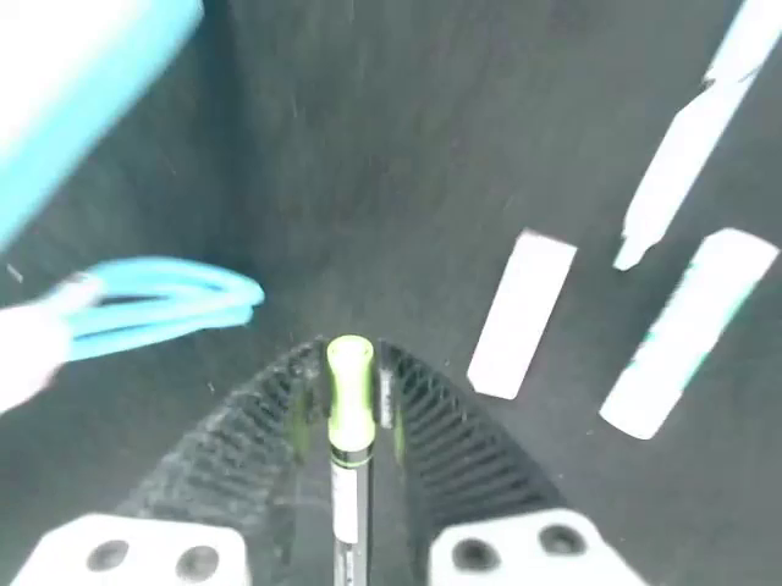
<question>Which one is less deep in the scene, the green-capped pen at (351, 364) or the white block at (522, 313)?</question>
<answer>green-capped pen</answer>
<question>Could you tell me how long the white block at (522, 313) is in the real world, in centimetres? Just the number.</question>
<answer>6.8</answer>
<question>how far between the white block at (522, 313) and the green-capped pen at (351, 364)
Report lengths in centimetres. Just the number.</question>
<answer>11.6</answer>
